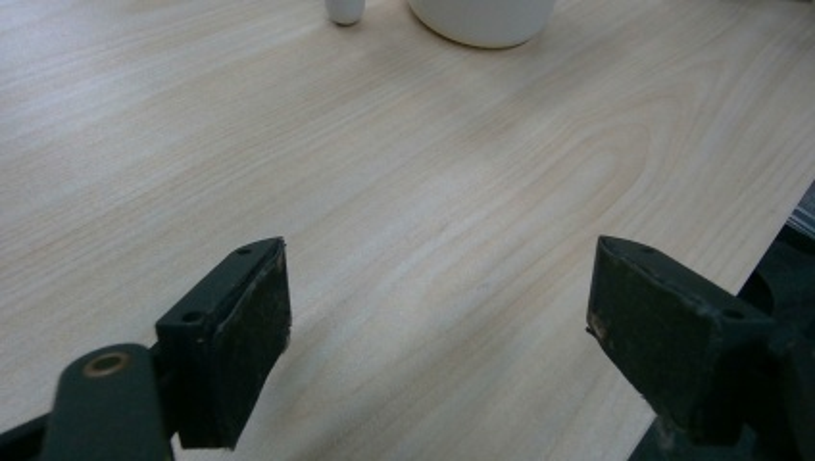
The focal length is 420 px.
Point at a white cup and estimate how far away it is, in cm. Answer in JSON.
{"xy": [483, 24], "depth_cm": 17.7}
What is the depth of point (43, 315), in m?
0.110
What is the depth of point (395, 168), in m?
0.150
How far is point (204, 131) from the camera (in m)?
0.148
